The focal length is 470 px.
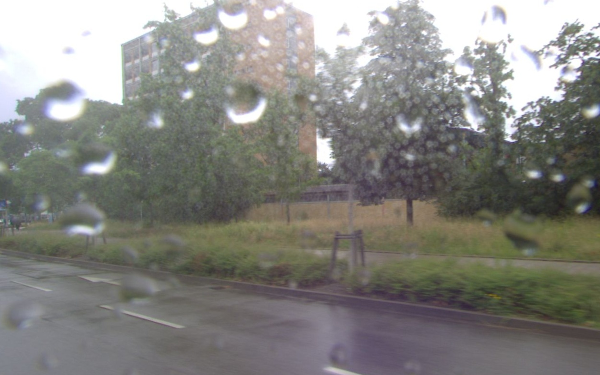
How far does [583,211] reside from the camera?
20.9 metres

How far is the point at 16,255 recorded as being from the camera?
1026 inches

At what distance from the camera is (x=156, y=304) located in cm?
909

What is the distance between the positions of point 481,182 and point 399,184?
561 centimetres

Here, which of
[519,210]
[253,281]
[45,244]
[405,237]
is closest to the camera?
[253,281]

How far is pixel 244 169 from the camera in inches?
1331

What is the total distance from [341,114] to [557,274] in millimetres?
4989

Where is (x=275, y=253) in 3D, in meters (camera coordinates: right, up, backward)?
(-0.60, -1.58, -11.77)

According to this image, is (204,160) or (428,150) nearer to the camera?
(428,150)

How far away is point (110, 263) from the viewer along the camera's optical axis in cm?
1731

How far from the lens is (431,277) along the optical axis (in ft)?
25.4

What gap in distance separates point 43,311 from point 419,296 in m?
6.53

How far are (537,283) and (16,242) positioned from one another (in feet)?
89.6

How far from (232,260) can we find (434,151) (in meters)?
13.4

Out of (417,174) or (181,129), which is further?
(181,129)

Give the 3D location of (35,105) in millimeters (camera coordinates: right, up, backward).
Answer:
(-37054, 10927, -72503)

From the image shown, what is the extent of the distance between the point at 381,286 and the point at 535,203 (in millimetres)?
19188

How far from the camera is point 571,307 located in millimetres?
5977

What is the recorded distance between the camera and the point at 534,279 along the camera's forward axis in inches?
267

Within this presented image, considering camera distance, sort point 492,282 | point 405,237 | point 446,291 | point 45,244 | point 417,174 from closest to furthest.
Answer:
1. point 492,282
2. point 446,291
3. point 405,237
4. point 417,174
5. point 45,244

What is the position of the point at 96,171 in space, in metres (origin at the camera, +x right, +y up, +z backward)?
(-7.75, 0.54, -19.25)

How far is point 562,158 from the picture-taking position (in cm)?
2252

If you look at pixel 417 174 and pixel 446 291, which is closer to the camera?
pixel 446 291
